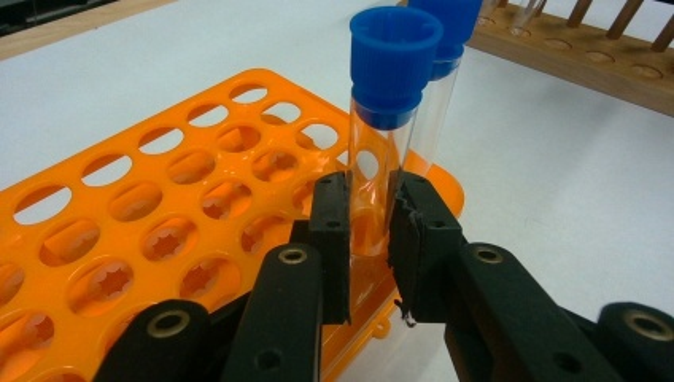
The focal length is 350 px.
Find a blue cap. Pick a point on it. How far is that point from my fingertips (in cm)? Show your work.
Where the fingertips would meet: pixel (366, 214), depth ≈ 11.4 cm
Blue cap: pixel (396, 32), depth ≈ 5.6 cm
Ahead = object depth − fingertip depth = 5.6 − 11.4 = -5.8 cm
Right of the fingertips ≈ 0.0 cm
Down from the fingertips ≈ -3.4 cm
Total distance = √(ahead² + right² + down²) = √((-5.8)² + 0.0² + (-3.4)²) = 6.7 cm
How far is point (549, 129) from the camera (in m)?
0.221
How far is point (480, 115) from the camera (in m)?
0.230
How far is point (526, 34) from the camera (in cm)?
27.4
